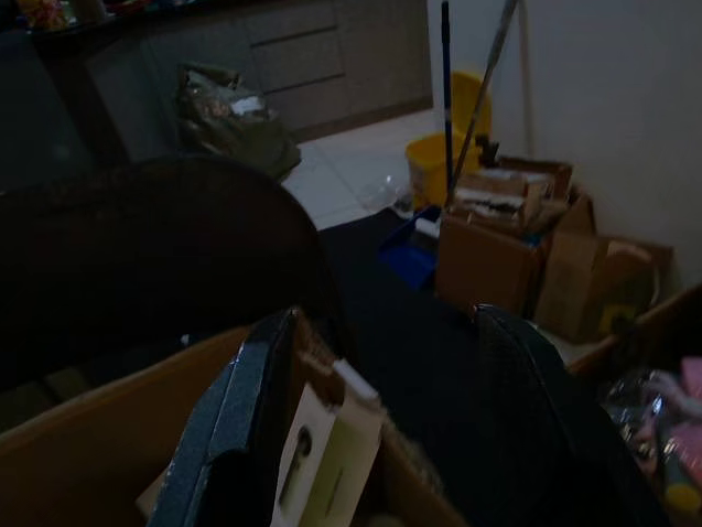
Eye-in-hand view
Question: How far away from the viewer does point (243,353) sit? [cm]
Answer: about 8.7 cm

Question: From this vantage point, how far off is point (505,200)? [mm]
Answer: about 957 mm

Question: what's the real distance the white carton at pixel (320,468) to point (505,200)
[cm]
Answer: about 76.1 cm

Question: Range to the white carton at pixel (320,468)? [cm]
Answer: about 35.0 cm

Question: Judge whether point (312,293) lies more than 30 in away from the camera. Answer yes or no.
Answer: no

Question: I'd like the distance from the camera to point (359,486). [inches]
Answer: about 12.7 in

